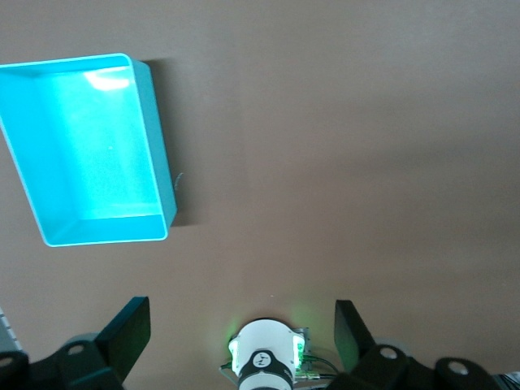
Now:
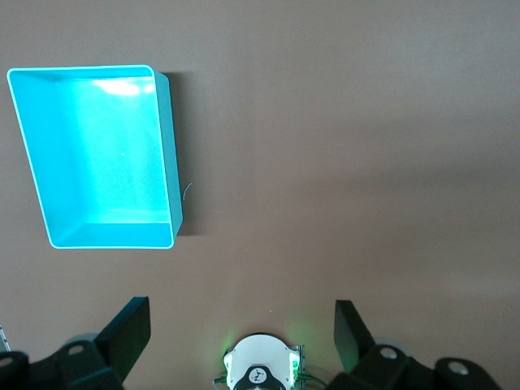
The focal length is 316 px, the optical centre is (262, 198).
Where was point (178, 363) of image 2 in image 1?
[184, 352]
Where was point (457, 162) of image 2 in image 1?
[453, 133]
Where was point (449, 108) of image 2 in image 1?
[441, 77]
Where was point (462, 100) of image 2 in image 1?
[455, 67]
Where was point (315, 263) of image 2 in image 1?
[313, 245]
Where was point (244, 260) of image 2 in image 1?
[242, 247]
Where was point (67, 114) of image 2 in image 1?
[50, 111]
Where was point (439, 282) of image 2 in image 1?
[440, 257]
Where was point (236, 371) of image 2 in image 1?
[241, 357]
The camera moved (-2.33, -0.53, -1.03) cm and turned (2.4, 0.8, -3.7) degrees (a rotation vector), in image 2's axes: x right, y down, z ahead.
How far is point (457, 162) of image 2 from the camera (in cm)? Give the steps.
Match in image 1: (453, 133)
Lens distortion: small
Without the rotation = (453, 133) rotated by (-2.4, -0.8, 3.7) degrees = (449, 159)
Parallax in x = 449 − 457 = -8 px, too small to triangulate
Depth ≈ 62.9 cm
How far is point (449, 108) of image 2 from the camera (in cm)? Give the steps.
Match in image 1: (441, 77)
Lens distortion: small
Without the rotation = (441, 77) rotated by (-2.4, -0.8, 3.7) degrees = (440, 104)
Parallax in x = 440 − 449 = -9 px, too small to triangulate
Depth ≈ 59.7 cm
